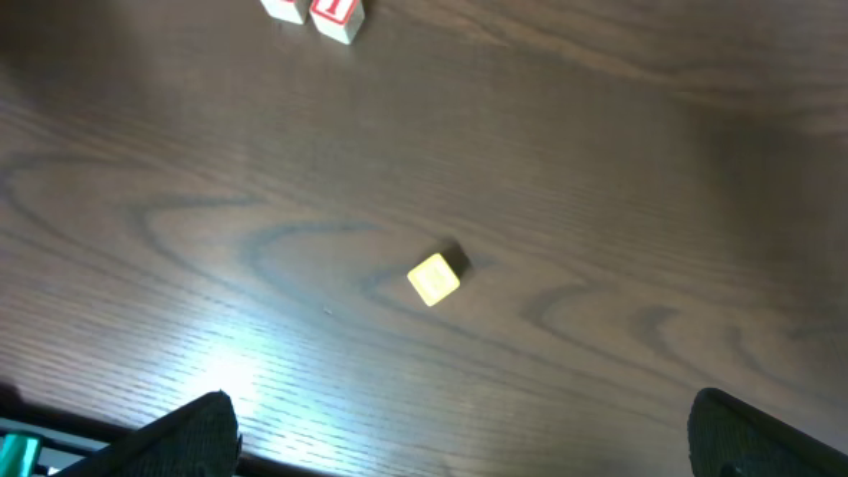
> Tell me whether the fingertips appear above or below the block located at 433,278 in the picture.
below
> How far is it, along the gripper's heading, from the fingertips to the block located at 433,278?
24.2 cm
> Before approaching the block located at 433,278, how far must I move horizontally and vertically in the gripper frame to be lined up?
left: 1.9 cm, down: 9.0 cm
